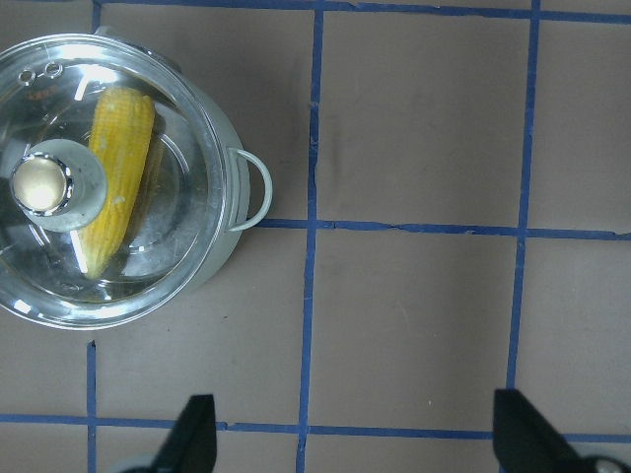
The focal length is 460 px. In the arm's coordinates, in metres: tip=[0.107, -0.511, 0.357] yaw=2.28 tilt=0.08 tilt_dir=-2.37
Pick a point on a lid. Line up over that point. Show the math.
Lid: pixel (112, 165)
Spot straight below the gripper: (331, 283)
Error right in the image ≈ -0.197 m
Error up in the image ≈ 0.123 m
Image right, in the arm's axes = (cos(yaw), sin(yaw)) = (cos(2.28), sin(2.28)) = (-0.651, 0.759)
Image up, in the arm's axes = (-sin(yaw), cos(yaw)) = (-0.759, -0.651)
Move = error right · image right + error up · image up = -0.197 · (-0.651, 0.759) + 0.123 · (-0.759, -0.651) = (0.035, -0.230) m
Goal = tip + move = (0.107, -0.511) + (0.035, -0.230) = (0.142, -0.741) m
Length of the move = √(0.035² + (-0.230)²) = 0.233 m
Lined up to begin with (within 0.02 m)? 0.233 ≥ 0.02, so no
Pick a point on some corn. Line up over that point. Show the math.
Corn: pixel (123, 113)
Spot straight below the gripper: (331, 283)
Error right in the image ≈ -0.186 m
Error up in the image ≈ 0.169 m
Image right, in the arm's axes = (cos(yaw), sin(yaw)) = (cos(2.28), sin(2.28)) = (-0.651, 0.759)
Image up, in the arm's axes = (-sin(yaw), cos(yaw)) = (-0.759, -0.651)
Move = error right · image right + error up · image up = -0.186 · (-0.651, 0.759) + 0.169 · (-0.759, -0.651) = (-0.007, -0.251) m
Goal = tip + move = (0.107, -0.511) + (-0.007, -0.251) = (0.100, -0.762) m
Length of the move = √((-0.007)² + (-0.251)²) = 0.251 m
Lined up to begin with (within 0.02 m)? 0.251 ≥ 0.02, so no
